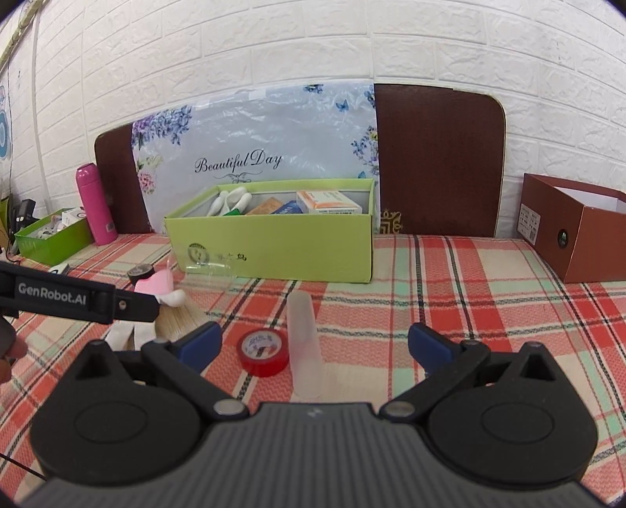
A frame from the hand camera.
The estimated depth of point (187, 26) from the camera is 39.2 cm.
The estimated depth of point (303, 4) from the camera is 35.1 cm.
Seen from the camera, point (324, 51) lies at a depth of 38.8 cm.
